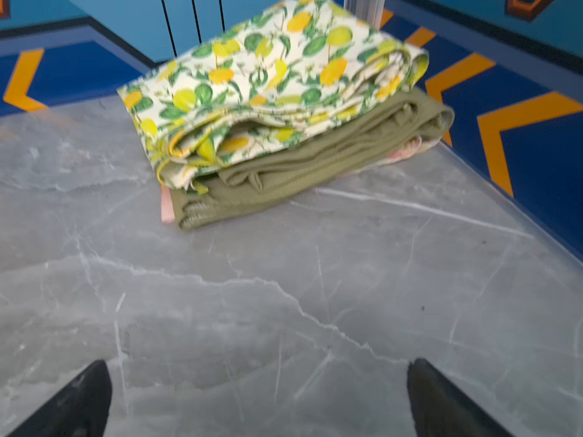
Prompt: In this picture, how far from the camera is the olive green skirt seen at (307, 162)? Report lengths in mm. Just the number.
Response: 229

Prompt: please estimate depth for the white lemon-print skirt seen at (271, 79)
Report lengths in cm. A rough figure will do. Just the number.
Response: 26

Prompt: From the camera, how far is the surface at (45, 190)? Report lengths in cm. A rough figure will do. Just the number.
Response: 25

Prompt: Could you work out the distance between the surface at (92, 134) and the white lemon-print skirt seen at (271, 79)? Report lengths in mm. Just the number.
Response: 209

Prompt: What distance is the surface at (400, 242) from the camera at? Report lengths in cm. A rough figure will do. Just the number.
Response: 22

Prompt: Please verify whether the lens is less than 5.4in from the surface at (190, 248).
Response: nope

